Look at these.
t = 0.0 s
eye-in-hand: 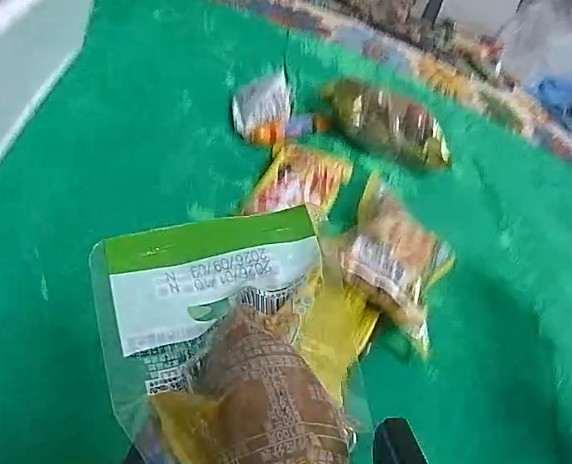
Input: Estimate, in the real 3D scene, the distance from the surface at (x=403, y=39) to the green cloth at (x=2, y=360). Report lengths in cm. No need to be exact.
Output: 103cm
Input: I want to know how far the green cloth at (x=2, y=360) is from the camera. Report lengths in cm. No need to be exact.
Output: 20cm
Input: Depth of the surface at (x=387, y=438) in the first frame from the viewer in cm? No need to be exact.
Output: 10cm
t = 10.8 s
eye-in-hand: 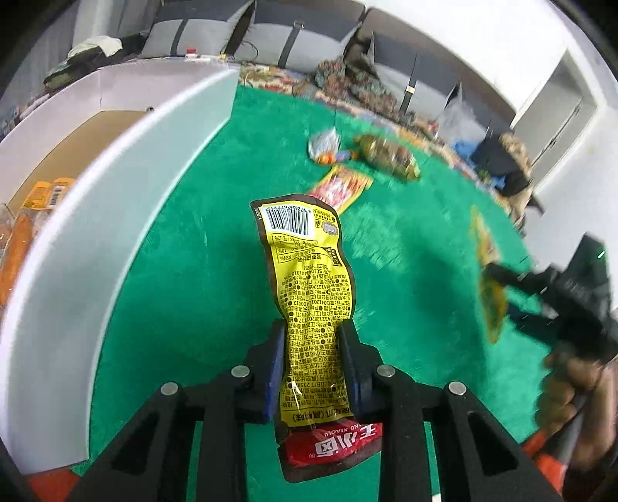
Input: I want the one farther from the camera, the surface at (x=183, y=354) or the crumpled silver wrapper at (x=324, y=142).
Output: the crumpled silver wrapper at (x=324, y=142)
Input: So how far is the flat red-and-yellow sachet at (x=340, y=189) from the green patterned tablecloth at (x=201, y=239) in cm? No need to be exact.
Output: 17cm
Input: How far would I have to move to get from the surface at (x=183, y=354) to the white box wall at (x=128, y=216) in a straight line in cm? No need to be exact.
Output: 12cm
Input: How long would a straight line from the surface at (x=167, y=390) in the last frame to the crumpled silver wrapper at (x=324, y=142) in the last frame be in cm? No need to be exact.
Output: 35cm
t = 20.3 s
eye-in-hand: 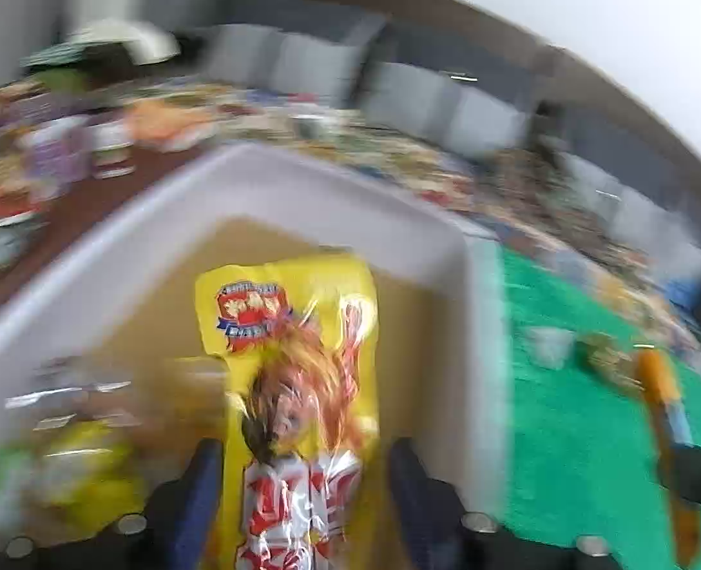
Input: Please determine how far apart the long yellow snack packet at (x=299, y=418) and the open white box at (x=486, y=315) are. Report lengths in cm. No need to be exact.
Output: 26cm
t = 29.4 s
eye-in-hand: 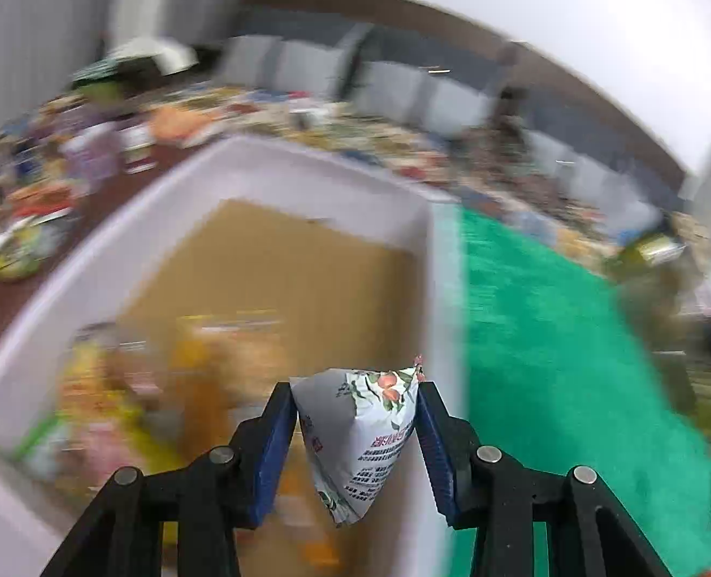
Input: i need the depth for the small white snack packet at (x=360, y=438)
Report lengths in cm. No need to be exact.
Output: 9cm
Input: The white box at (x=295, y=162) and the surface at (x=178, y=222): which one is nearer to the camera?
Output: the surface at (x=178, y=222)
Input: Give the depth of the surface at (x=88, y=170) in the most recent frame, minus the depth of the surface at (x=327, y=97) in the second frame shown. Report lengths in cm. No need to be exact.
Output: -28cm
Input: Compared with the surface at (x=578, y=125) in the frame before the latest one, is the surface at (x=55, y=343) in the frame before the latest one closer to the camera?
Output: yes
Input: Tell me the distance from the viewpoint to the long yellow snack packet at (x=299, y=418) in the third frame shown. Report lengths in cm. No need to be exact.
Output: 11cm
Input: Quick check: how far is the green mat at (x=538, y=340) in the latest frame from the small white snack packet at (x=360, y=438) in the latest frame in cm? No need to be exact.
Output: 43cm
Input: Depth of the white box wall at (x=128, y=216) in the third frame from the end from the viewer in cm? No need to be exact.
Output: 14cm
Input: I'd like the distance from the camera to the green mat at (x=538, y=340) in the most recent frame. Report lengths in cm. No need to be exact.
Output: 43cm
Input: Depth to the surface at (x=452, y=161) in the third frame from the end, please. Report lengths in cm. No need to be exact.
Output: 91cm
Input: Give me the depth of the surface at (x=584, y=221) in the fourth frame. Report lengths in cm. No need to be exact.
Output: 106cm
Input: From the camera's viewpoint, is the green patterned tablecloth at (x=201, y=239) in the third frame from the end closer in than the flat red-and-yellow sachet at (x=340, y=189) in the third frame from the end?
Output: yes
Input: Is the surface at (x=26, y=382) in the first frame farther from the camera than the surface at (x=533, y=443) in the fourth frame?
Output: no
